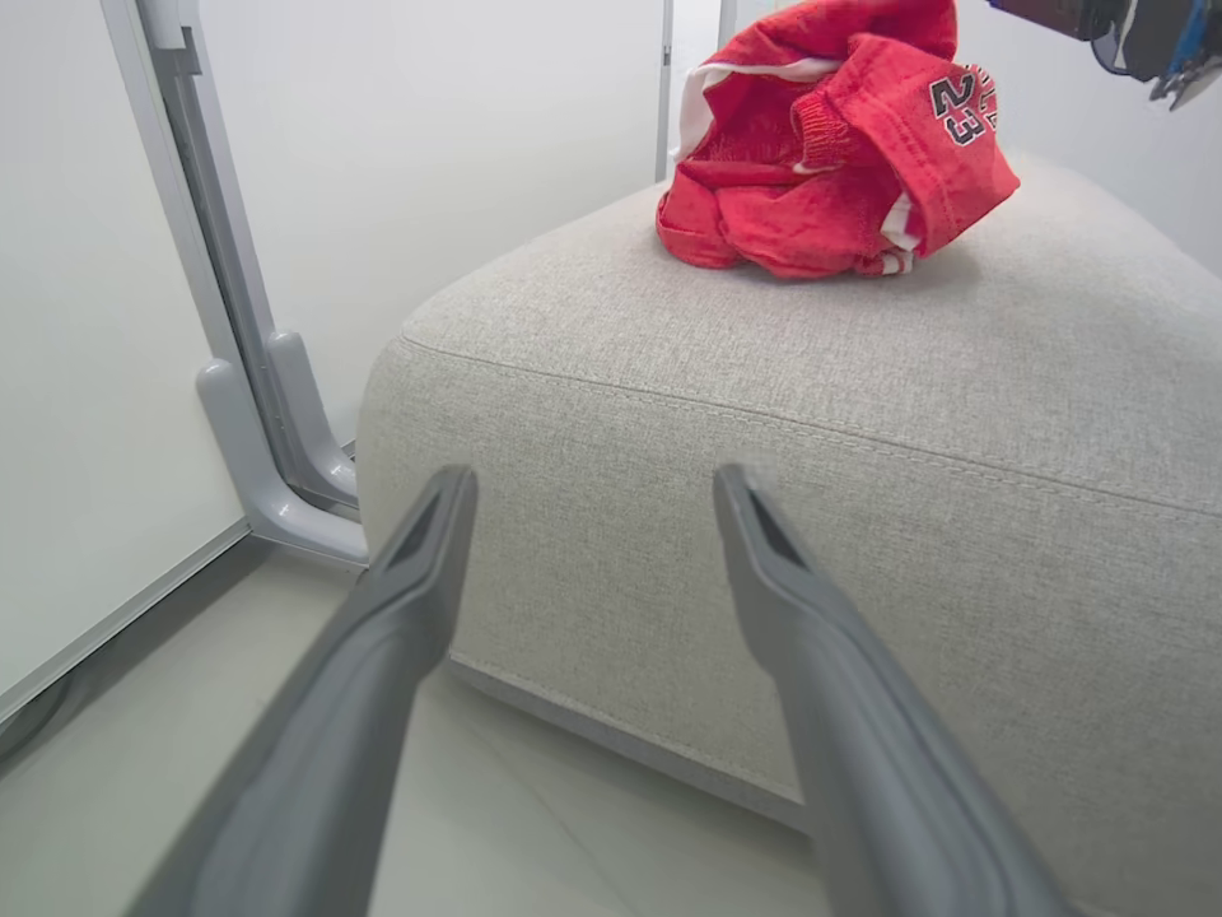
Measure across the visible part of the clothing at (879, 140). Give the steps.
Physical size ≈ 17.4 cm
Endpoints: (680, 140), (997, 140)
Apparent size = 997 − 680 = 317 px
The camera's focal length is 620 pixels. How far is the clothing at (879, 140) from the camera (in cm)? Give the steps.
Depth = focal length × physical size ÷ apparent size = 620 × 17.4 ÷ 317 = 34.0 cm
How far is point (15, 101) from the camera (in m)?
0.380
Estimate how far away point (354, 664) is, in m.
0.068
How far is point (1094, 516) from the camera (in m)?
0.243
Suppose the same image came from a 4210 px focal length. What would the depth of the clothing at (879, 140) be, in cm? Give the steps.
Depth = focal length × physical size ÷ apparent size = 4210 × 17.4 ÷ 317 = 231.1 cm
